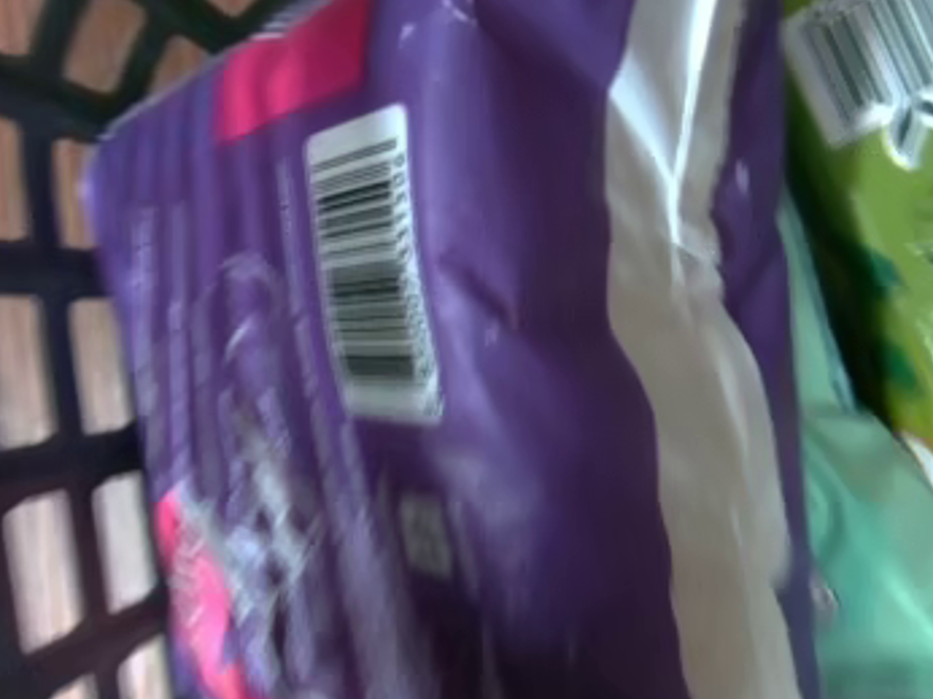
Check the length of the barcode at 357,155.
About 3.2 cm
